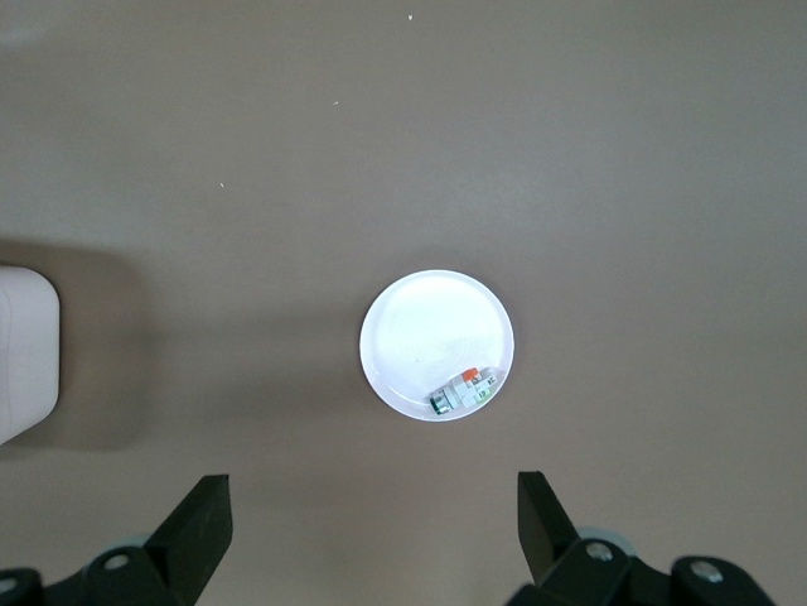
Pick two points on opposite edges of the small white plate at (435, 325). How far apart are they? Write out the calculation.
Real size ≈ 18.5 cm
Opposite edges: (359, 345), (513, 345)
Size in pixels = 513 - 359 = 154 px
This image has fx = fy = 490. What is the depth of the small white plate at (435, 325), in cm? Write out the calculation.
Depth = focal length * real size / size in pixels = 490 * 18.5 / 154 = 58.9 cm
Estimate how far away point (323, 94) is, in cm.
56.8
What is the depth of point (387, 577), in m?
0.64
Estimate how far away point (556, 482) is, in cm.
62.0
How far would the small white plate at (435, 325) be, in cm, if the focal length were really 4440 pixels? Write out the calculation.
Depth = focal length * real size / size in pixels = 4440 * 18.5 / 154 = 533.4 cm
